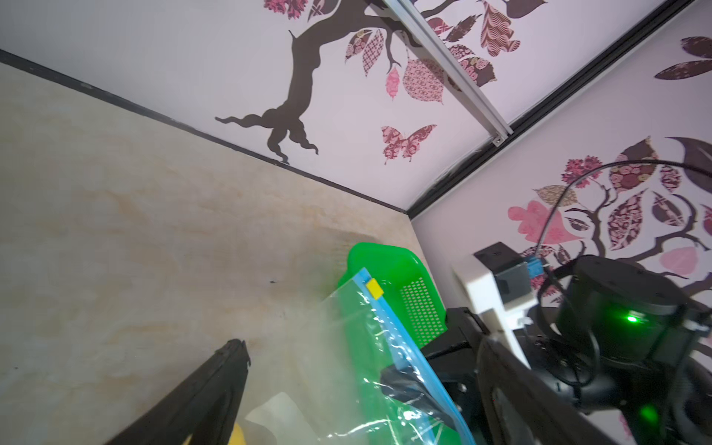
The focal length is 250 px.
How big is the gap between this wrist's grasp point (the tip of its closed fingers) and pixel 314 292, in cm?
42.3

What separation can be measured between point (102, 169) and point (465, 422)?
536 millimetres

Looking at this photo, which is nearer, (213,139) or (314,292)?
(314,292)

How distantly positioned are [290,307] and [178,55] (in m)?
0.470

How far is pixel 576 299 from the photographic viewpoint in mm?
198

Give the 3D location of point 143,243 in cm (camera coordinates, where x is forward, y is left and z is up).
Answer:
(35.1, 30.6, -4.2)

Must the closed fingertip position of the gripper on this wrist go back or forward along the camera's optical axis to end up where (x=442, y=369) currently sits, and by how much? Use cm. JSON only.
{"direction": "forward", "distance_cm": 10.3}

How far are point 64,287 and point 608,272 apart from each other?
53.9cm

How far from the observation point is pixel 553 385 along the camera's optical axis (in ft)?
0.645

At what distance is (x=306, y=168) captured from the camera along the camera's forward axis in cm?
71.9

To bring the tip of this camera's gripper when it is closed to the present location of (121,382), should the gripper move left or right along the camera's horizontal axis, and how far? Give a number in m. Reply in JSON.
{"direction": "left", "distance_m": 0.259}

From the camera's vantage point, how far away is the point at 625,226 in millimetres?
579

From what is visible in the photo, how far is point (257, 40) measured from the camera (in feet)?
1.525

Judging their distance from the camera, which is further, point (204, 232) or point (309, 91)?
point (309, 91)

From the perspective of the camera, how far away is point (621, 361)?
0.611 ft

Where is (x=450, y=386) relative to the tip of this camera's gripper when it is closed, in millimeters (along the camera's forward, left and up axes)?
(108, -75, -82)

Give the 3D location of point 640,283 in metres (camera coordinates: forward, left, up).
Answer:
(0.188, -0.214, -0.051)

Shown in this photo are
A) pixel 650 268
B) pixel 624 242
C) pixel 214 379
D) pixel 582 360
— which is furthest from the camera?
pixel 624 242

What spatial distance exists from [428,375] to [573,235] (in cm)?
67.8

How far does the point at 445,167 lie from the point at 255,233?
69.5 centimetres

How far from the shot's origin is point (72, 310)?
10.78 inches

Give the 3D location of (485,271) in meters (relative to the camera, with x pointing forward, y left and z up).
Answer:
(0.175, -0.089, -0.040)

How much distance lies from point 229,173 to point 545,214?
816 millimetres

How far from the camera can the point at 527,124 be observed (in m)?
0.762

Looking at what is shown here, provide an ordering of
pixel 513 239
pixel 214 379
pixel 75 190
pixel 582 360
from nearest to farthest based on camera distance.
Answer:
pixel 214 379 → pixel 582 360 → pixel 75 190 → pixel 513 239

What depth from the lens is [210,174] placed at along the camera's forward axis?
483mm

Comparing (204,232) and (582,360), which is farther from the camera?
(204,232)
